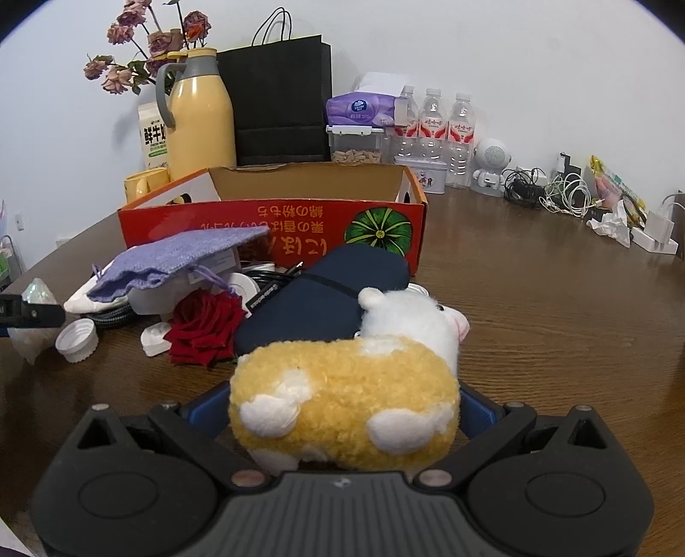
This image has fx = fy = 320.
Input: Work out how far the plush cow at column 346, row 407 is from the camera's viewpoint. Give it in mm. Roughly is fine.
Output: The camera is 90 mm from the plush cow at column 346, row 407.
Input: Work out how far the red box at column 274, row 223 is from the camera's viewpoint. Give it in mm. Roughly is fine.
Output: The camera is 273 mm from the red box at column 274, row 223.
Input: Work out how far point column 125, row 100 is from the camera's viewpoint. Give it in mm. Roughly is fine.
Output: The camera is 628 mm from point column 125, row 100.
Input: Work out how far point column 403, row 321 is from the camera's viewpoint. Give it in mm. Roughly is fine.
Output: The camera is 155 mm from point column 403, row 321.
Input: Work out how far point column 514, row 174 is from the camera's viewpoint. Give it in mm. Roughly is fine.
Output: The camera is 606 mm from point column 514, row 174.
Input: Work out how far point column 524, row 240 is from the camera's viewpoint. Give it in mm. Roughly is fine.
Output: The camera is 400 mm from point column 524, row 240.
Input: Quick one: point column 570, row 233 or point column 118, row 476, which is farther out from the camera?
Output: Point column 570, row 233 is the farther one.
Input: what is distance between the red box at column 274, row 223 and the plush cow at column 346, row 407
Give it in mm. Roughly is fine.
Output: Somewhere around 221 mm.
